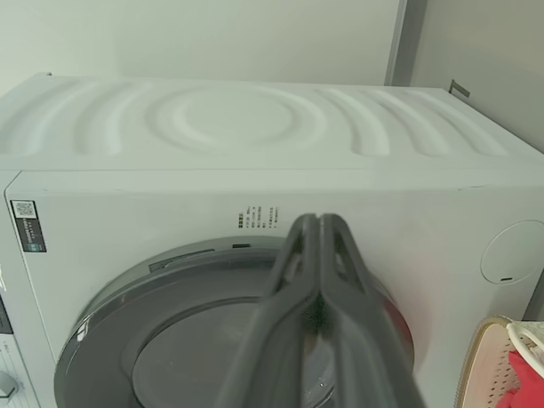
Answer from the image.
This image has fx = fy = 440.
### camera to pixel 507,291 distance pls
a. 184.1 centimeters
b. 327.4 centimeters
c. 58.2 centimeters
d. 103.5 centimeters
c.

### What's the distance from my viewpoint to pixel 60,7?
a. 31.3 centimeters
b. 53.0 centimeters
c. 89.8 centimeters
c.

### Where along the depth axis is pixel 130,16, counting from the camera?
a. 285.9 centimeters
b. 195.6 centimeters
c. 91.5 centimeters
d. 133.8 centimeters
c.

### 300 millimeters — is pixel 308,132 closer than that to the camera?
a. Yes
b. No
b.

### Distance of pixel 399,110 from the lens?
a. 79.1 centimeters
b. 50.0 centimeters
a.

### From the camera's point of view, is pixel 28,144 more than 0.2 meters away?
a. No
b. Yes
b.

